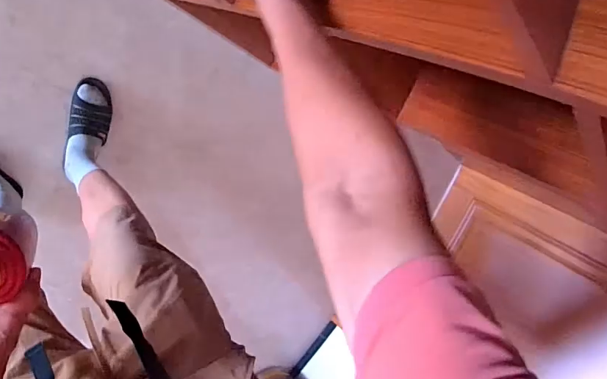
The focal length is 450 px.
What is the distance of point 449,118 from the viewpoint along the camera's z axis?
76.7 cm

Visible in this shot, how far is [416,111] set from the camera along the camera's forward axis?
818mm

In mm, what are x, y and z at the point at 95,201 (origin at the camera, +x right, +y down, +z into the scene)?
(-406, 35, 833)

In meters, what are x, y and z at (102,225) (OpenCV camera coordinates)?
(-0.330, 0.071, 0.708)

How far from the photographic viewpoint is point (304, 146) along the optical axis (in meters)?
0.359

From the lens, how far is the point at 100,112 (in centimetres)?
99.5

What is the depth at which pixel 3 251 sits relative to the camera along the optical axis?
330 millimetres

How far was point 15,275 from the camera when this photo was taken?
338 mm

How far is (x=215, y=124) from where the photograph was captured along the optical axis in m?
1.283

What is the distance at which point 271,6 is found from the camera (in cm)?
42.1

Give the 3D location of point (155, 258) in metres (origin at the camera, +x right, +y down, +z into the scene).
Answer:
(-0.219, 0.110, 0.662)

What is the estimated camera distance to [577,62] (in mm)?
287
